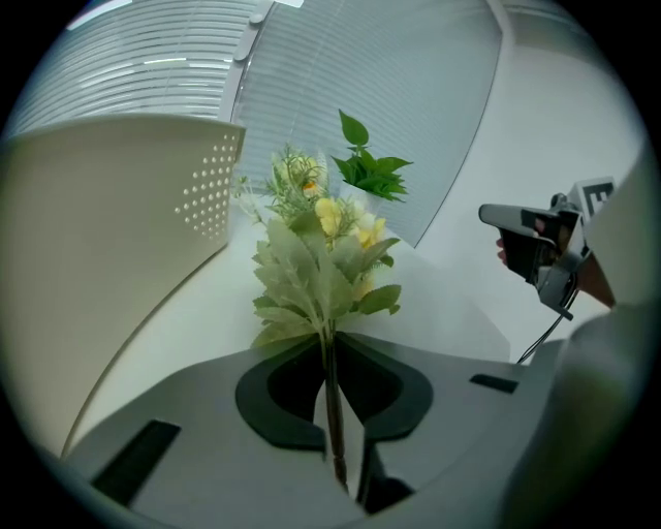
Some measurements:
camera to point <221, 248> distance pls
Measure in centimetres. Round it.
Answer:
The camera is 18 cm from point <221, 248>.
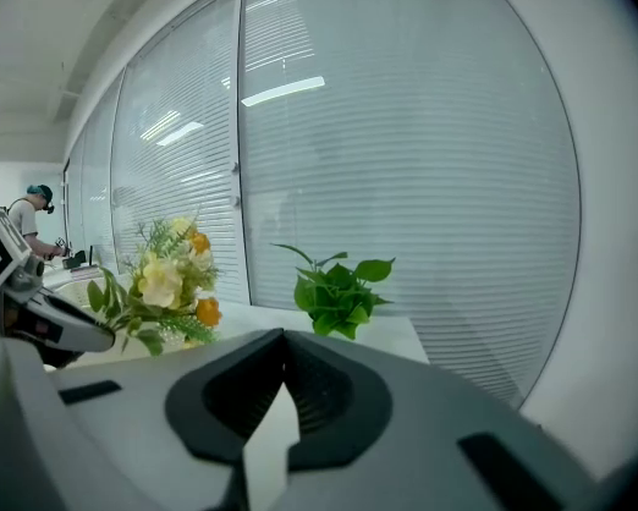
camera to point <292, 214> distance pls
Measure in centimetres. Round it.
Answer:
The camera is 49 cm from point <292, 214>.
